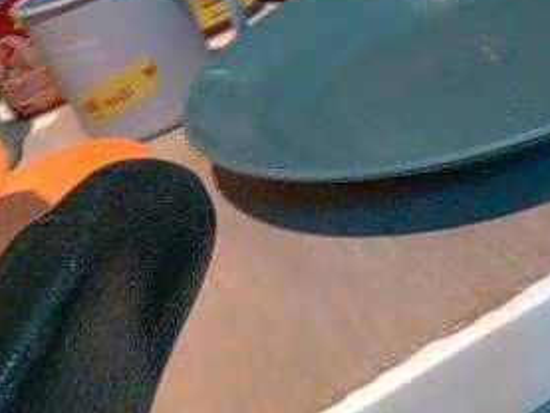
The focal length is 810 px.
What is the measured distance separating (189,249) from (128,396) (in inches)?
0.75

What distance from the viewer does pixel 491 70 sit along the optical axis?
0.326 m

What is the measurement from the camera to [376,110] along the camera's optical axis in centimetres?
33.3

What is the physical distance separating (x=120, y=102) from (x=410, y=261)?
208mm

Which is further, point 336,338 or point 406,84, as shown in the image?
point 406,84

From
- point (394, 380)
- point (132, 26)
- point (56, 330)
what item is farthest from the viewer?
point (132, 26)

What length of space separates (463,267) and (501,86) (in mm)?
107

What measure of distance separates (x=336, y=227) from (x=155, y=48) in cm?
16.5

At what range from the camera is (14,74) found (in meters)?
0.514

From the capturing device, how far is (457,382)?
21.2 cm

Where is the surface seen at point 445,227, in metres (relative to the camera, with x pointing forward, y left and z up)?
(0.253, -0.054, -0.007)

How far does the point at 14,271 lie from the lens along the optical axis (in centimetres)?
7.5

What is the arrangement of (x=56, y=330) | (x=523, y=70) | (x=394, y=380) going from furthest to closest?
1. (x=523, y=70)
2. (x=394, y=380)
3. (x=56, y=330)

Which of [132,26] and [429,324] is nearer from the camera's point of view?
[429,324]

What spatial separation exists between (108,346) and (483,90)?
263 mm

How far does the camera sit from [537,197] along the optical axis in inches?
9.77

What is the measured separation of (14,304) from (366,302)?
0.176 metres

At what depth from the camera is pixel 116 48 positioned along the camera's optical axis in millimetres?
392

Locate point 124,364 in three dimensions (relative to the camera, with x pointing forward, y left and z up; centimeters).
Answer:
(8.3, 1.4, -1.5)

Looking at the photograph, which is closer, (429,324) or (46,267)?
(46,267)

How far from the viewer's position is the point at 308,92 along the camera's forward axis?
35.7 centimetres

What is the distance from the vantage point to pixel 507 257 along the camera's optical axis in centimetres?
23.1

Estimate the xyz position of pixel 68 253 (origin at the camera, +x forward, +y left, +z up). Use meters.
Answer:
(0.076, 0.018, -0.004)
